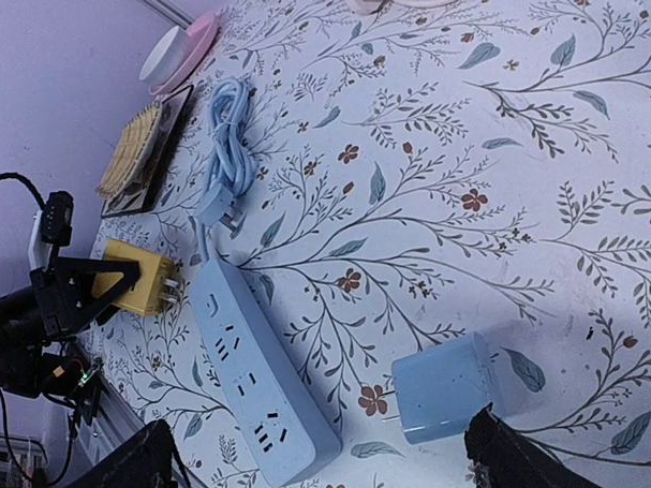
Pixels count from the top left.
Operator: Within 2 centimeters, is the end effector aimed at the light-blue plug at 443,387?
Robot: No.
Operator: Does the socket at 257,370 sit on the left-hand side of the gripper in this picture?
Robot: Yes.
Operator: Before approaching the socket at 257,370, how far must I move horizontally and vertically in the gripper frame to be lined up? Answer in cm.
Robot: 3.6 centimeters left, then 6.4 centimeters down.
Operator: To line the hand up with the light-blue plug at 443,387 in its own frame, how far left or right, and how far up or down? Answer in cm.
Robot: 5.2 centimeters right, then 2.4 centimeters down.
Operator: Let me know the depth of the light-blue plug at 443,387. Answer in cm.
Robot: Roughly 14.2 centimeters.
